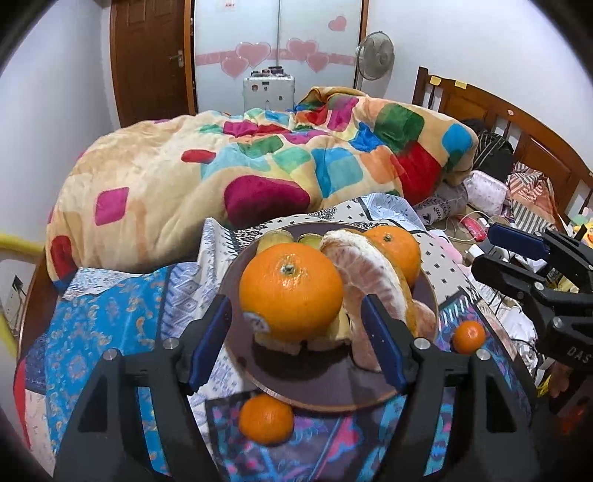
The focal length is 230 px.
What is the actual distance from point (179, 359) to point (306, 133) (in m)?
0.68

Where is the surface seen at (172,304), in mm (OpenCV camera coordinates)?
(-113, 59, 178)

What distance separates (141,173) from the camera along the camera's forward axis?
410 mm

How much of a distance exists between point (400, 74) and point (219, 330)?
1.95 m

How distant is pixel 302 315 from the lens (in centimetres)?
11.2

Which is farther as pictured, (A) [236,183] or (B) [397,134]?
(B) [397,134]

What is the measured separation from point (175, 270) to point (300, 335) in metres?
0.15

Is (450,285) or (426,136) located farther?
(426,136)

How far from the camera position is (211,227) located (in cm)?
26.0

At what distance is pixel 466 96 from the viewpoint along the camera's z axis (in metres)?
0.84

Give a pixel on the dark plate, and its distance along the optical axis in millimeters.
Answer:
(322, 389), 133 millimeters

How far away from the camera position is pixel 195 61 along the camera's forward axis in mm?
1240

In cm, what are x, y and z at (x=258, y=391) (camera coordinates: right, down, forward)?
(-2.9, 11.4, 14.2)

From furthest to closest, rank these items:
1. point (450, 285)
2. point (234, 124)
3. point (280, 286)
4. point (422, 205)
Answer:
point (234, 124) > point (422, 205) > point (450, 285) > point (280, 286)

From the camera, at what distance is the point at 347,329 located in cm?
14.9

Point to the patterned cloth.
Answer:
(104, 323)

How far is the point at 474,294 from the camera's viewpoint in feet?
0.66

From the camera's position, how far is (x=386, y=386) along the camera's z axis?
128mm

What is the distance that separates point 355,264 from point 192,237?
0.30 m
